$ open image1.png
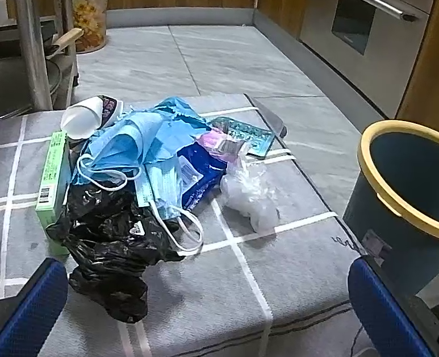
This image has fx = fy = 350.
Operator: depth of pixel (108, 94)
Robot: Approx. 1.043 m.
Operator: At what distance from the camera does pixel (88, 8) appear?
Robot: Approx. 1.155 m.
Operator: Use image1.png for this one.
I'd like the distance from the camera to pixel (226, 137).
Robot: Approx. 0.427 m.
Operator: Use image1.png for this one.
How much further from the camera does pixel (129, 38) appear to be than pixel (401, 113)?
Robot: Approx. 0.600 m.
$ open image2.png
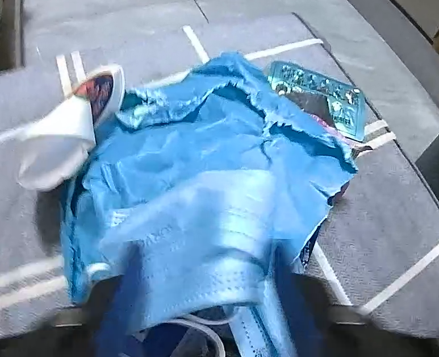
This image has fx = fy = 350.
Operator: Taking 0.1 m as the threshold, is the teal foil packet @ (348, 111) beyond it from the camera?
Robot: Yep.
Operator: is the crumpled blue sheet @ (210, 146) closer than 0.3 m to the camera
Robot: Yep.
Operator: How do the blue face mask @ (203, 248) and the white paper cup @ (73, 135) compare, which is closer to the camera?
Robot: The blue face mask.
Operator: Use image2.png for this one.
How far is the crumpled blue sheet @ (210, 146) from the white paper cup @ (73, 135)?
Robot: Approx. 0.071 m.
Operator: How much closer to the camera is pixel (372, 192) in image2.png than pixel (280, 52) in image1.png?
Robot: 1.174 m.
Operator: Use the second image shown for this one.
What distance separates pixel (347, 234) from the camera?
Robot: Approx. 0.254 m.
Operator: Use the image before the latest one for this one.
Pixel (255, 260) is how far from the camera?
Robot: Approx. 0.356 m.
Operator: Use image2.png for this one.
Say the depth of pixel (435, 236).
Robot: Approx. 0.261 m.
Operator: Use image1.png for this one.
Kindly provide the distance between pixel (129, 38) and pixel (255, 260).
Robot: Approx. 1.350 m.
